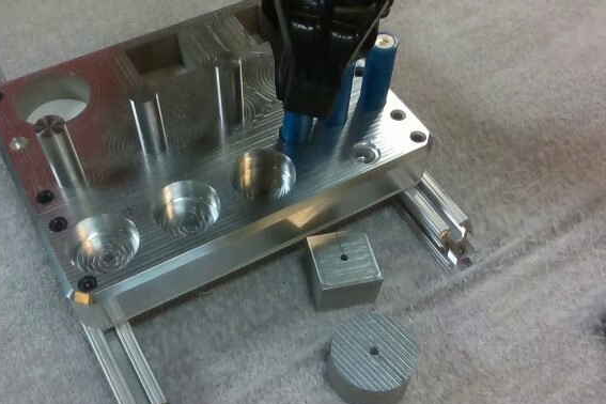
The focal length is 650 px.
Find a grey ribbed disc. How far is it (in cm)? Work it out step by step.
Location: (372, 360)
Opposite edges: (331, 345), (410, 377)
Span in the image = √((410 - 331)² + (377 - 345)²) = 85 px
True span ≈ 4.6 cm
Depth = focal length × true span / span in the image = 650 × 4.6 / 85 = 35.2 cm
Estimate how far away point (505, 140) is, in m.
0.490
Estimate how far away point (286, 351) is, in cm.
39.7
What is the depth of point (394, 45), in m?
0.392
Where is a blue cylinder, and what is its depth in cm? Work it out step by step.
Location: (378, 68)
Opposite edges: (371, 110), (385, 33)
Span in the image = √((385 - 371)² + (110 - 33)²) = 78 px
True span ≈ 4.9 cm
Depth = focal length × true span / span in the image = 650 × 4.9 / 78 = 40.8 cm
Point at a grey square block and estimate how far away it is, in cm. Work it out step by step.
Location: (343, 273)
Opposite edges: (336, 234), (349, 306)
Span in the image = √((349 - 336)² + (306 - 234)²) = 73 px
True span ≈ 4.6 cm
Depth = focal length × true span / span in the image = 650 × 4.6 / 73 = 41.0 cm
